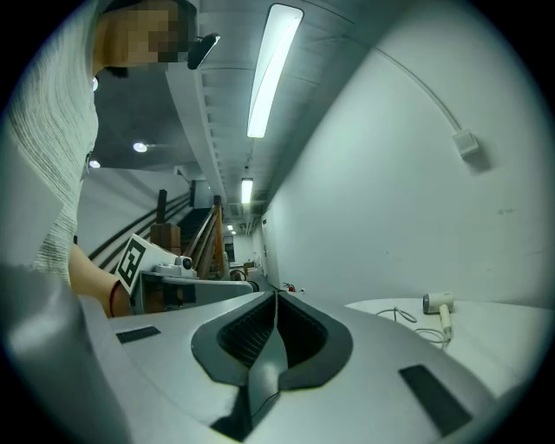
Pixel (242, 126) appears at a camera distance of 1.37 metres.
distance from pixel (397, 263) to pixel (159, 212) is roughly 3.50 metres
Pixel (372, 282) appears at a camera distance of 0.66 metres.
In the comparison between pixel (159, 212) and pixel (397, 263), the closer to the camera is pixel (397, 263).
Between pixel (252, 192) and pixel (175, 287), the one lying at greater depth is pixel (252, 192).
